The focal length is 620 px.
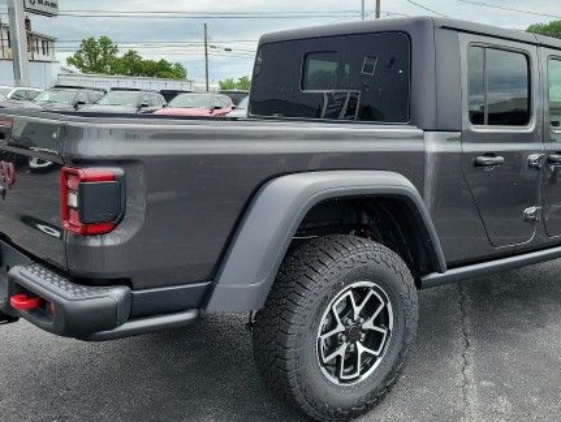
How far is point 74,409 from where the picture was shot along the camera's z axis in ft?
9.83

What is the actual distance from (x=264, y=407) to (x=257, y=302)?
2.55ft

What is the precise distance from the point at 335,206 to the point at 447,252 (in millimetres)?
695

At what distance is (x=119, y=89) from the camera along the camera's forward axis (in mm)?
17018

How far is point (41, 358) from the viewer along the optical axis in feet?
11.6

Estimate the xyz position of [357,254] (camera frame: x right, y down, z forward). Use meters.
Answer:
(0.34, 0.19, 2.70)

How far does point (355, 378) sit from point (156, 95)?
15064mm

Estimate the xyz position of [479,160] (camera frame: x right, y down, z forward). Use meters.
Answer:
(1.05, -0.26, 3.22)

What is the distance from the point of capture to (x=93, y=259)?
2.21 meters

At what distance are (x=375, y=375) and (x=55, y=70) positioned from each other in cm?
6214

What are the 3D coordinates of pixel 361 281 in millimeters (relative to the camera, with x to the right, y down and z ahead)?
(357, 312, 2726)

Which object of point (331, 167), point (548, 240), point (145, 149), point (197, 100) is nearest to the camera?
point (145, 149)

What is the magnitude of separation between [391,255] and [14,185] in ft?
5.43

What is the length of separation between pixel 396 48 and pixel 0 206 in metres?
2.09

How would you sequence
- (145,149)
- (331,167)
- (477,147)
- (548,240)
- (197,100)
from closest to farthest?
(145,149) < (331,167) < (477,147) < (548,240) < (197,100)

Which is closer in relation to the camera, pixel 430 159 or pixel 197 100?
pixel 430 159

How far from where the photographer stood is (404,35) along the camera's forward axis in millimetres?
3227

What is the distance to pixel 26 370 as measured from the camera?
339 cm

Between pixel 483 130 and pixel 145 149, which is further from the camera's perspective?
pixel 483 130

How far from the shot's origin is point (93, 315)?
218 cm

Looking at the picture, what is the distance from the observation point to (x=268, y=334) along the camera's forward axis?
2.58 meters

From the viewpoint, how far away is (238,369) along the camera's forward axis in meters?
3.40
